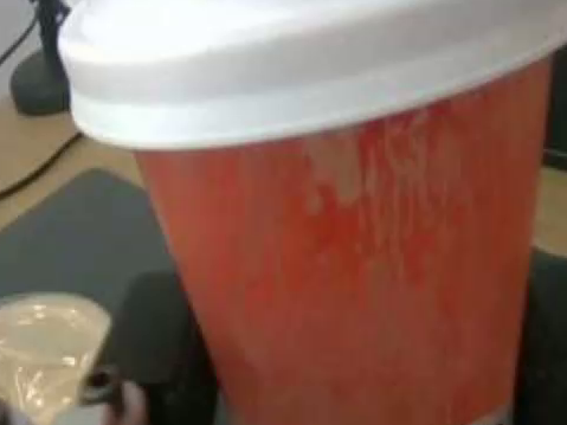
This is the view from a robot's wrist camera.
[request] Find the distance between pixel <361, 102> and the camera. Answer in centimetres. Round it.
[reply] 6 centimetres
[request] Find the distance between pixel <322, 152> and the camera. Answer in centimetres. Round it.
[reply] 7 centimetres
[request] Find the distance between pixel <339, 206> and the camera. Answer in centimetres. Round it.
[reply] 7 centimetres
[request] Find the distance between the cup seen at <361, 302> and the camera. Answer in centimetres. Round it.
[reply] 8 centimetres
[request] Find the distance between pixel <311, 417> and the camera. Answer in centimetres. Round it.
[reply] 9 centimetres
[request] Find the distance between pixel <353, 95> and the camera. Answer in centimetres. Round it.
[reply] 6 centimetres
